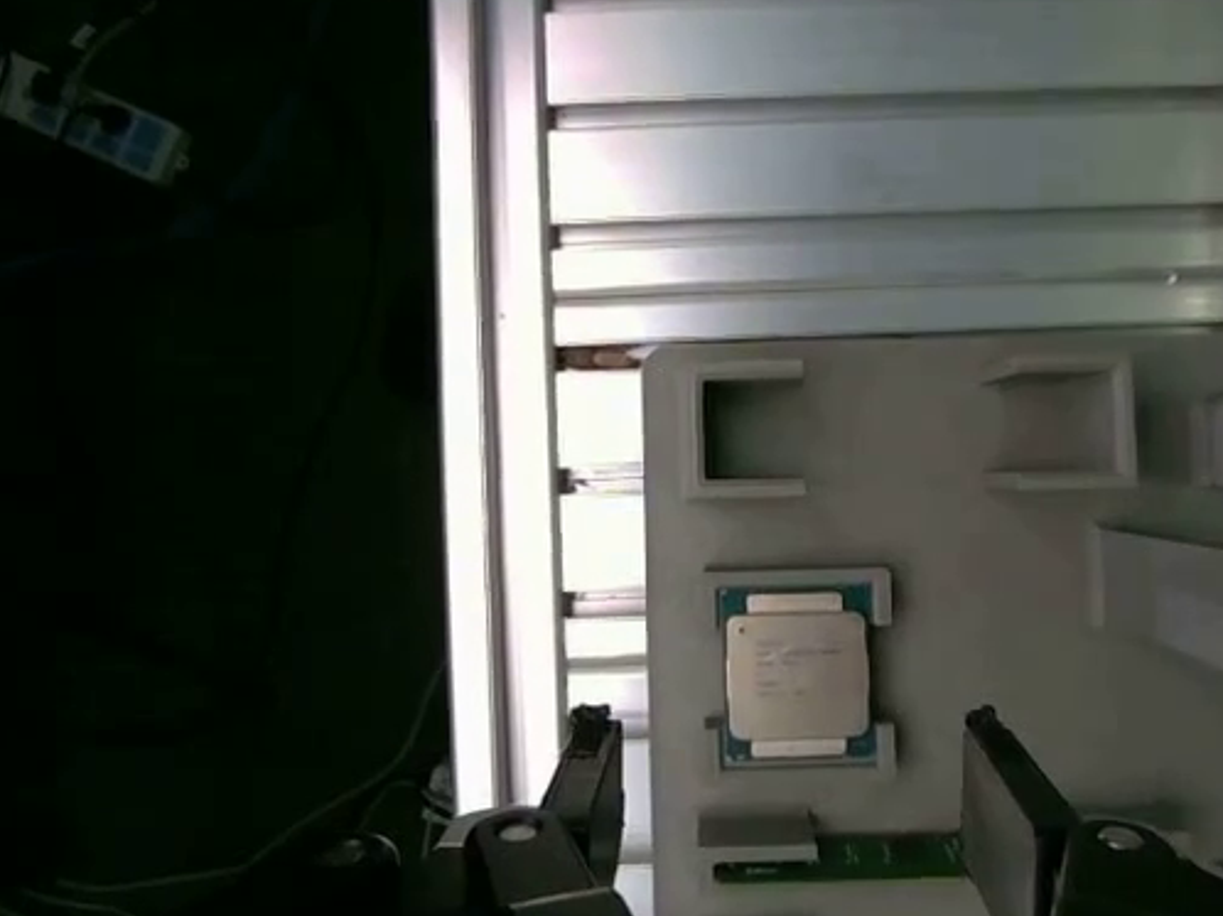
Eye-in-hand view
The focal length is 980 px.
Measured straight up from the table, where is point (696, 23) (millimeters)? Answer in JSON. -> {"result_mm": 0}
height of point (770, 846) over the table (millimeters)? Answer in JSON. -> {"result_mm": 25}
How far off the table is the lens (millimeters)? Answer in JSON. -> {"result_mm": 314}
